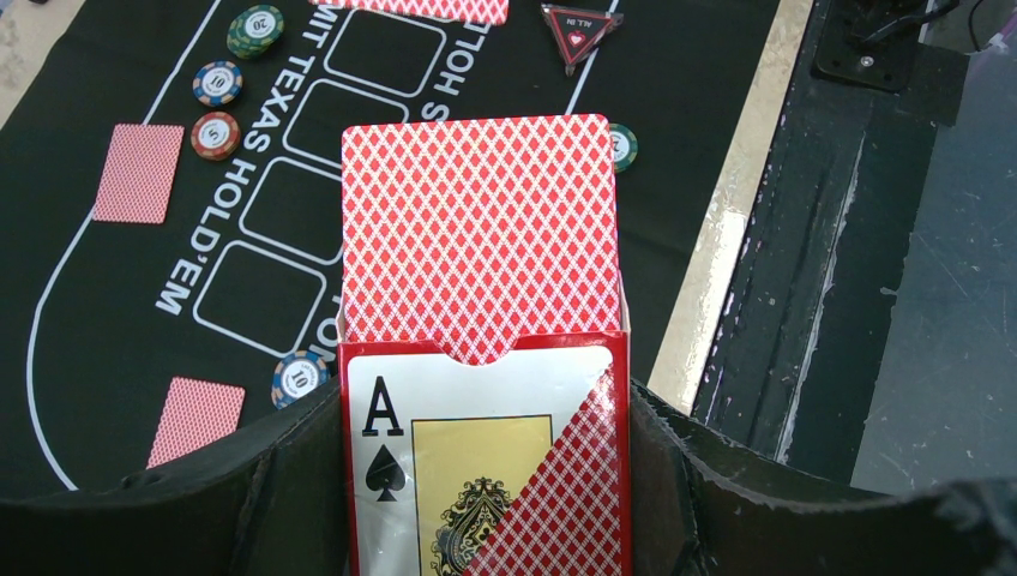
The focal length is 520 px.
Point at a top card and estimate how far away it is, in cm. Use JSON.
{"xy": [481, 221], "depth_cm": 11.7}
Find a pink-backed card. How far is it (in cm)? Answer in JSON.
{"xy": [136, 185], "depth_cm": 43.0}
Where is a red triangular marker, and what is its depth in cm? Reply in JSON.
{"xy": [581, 27], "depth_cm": 43.4}
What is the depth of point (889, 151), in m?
0.394
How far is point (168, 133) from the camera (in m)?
0.438
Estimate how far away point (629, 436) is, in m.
0.093
